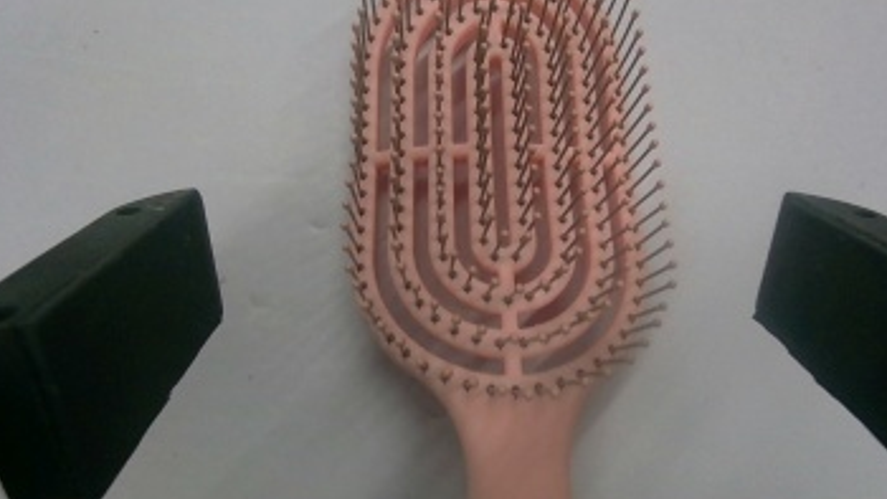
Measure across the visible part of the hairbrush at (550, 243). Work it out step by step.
Actual size ~ 8.3 cm
Edges: (348, 243), (670, 243)
Size in the image = 670 - 348 = 322 px
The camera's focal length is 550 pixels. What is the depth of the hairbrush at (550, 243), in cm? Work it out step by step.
Depth = focal length * actual size / size in the image = 550 * 8.3 / 322 = 14.2 cm
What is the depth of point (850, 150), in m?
0.156
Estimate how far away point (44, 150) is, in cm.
14.3
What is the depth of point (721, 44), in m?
0.165
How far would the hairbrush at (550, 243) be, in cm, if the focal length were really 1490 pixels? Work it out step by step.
Depth = focal length * actual size / size in the image = 1490 * 8.3 / 322 = 38.4 cm
